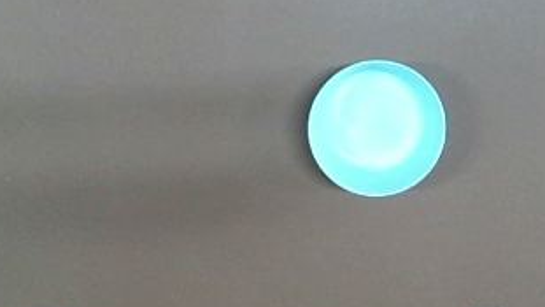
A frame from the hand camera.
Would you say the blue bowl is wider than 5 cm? Yes.
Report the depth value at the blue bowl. Somewhere near 61.2 cm.
